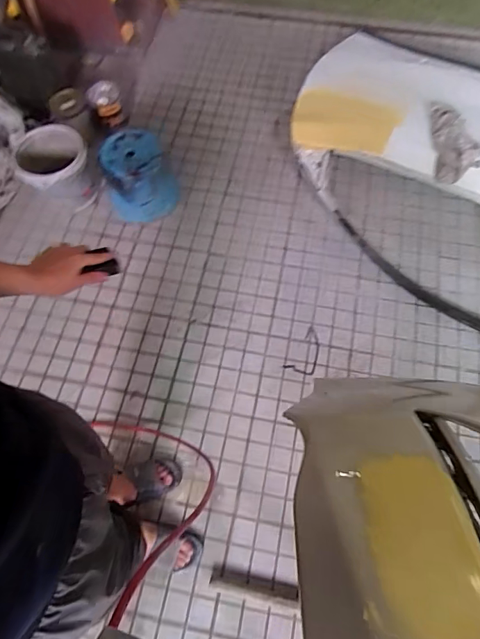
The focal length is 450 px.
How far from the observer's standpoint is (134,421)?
5.306 ft

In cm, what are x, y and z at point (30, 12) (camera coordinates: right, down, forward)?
(-100.2, -147.1, 208.1)

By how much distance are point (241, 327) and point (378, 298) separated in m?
0.551

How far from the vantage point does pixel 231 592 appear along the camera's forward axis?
140.6 cm

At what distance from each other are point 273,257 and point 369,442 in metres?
1.185

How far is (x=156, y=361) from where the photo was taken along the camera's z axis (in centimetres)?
170.2

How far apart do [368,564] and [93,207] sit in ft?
5.896

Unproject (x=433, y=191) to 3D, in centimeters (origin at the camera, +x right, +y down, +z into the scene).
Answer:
(81.8, -54.0, 181.9)

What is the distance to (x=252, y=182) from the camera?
1.997 metres

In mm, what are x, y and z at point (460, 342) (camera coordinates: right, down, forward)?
(824, 84, 1644)

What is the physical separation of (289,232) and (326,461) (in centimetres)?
125.9

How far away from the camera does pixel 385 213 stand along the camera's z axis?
1.850 m

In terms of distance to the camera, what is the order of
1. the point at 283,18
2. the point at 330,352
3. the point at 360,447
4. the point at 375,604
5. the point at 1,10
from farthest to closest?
the point at 283,18
the point at 1,10
the point at 330,352
the point at 360,447
the point at 375,604

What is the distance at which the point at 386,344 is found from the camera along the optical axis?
5.515 ft

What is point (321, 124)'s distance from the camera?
1.883 metres

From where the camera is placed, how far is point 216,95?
7.138 ft

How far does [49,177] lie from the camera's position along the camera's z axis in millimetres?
1776

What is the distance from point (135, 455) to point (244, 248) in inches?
35.09

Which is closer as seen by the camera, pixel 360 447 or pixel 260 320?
pixel 360 447

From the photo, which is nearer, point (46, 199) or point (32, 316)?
point (32, 316)

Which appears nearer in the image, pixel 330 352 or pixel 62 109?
pixel 330 352

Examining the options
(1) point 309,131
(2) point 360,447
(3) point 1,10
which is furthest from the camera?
(3) point 1,10

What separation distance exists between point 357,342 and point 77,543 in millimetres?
1276
